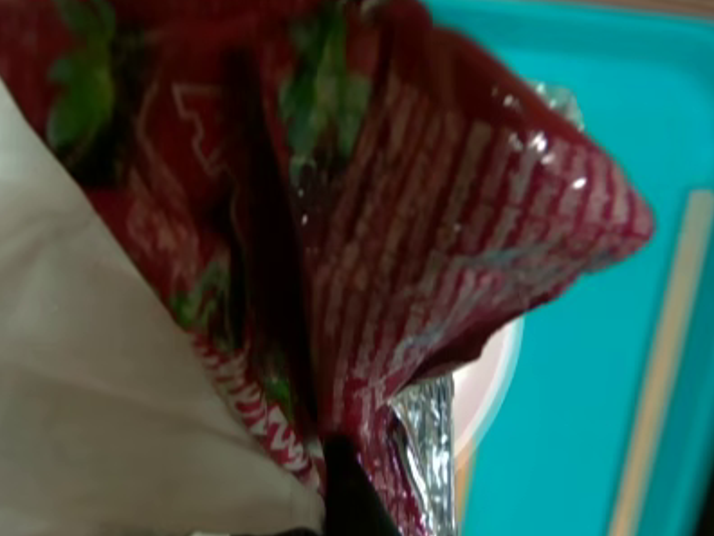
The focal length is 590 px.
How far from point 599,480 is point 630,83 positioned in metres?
0.17

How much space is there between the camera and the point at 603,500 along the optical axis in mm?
268

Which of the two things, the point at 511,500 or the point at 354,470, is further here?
the point at 511,500

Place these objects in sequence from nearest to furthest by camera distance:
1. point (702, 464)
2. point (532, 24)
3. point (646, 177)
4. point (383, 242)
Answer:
point (383, 242)
point (532, 24)
point (646, 177)
point (702, 464)

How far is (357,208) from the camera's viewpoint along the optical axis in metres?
0.07

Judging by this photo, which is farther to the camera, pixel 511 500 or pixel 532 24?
pixel 511 500

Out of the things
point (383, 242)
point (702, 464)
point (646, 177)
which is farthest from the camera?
point (702, 464)

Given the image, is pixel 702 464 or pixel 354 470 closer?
pixel 354 470

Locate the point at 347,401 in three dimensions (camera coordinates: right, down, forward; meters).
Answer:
(-0.001, 0.016, 0.069)

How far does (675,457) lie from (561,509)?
5.3cm

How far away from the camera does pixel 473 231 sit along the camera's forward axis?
0.07 m

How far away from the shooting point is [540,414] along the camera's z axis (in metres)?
0.25

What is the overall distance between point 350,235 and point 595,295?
20.0 cm

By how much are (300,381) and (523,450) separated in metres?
0.21

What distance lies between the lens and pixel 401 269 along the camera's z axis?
0.07 meters

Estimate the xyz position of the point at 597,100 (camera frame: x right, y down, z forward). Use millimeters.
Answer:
(89, -62, 222)

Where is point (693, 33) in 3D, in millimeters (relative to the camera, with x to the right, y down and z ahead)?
(117, -82, 211)

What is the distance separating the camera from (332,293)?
0.07 meters

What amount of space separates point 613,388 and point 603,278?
5.0 cm

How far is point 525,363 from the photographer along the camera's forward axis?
0.24 metres

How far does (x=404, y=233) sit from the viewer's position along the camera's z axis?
67mm

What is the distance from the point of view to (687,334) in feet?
0.82
